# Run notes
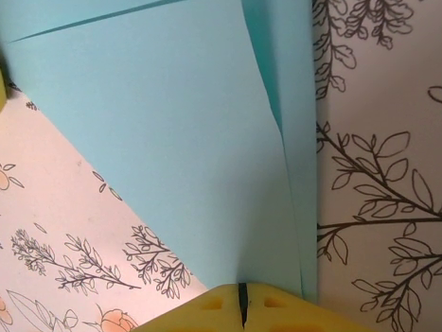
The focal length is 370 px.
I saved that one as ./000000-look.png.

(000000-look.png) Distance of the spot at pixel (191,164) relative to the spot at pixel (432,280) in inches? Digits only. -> 2
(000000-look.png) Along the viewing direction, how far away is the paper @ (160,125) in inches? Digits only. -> 3
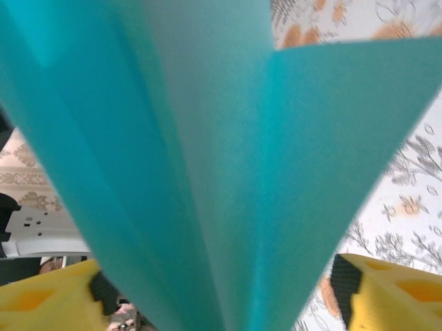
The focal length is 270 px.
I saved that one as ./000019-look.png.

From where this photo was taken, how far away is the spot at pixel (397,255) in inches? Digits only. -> 7
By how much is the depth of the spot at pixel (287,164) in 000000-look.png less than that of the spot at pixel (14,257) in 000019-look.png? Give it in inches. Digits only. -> 12
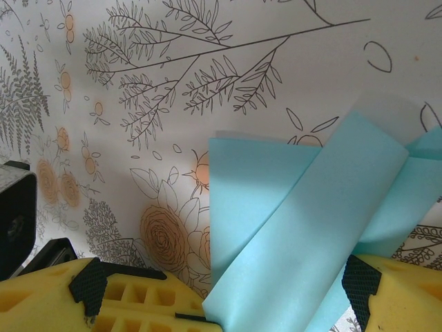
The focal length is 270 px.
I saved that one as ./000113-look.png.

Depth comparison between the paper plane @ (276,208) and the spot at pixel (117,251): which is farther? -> spot at pixel (117,251)
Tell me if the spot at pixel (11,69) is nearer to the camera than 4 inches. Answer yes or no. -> no
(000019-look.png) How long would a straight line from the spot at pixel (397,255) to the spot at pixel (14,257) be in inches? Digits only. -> 19
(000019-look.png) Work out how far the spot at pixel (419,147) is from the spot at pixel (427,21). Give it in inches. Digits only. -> 3
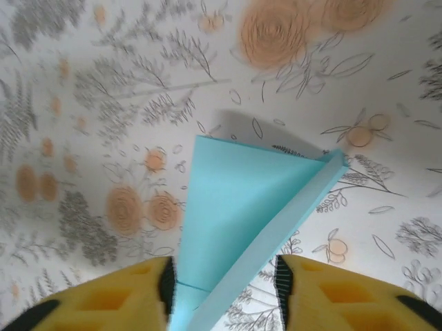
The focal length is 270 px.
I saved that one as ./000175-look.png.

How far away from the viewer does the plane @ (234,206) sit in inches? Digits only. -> 6
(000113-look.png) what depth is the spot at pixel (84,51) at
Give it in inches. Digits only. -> 6
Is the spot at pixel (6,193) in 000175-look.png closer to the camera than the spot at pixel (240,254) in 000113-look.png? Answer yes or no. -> no
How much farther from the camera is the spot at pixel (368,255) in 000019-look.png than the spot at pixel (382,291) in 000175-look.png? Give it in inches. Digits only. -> 5
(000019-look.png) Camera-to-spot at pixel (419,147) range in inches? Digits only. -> 7
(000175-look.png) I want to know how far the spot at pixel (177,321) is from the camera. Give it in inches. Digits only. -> 7
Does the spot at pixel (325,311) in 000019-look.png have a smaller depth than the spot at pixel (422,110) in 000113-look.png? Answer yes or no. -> no
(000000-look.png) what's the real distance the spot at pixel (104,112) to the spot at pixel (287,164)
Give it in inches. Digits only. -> 2
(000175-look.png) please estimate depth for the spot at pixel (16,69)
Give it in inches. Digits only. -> 11
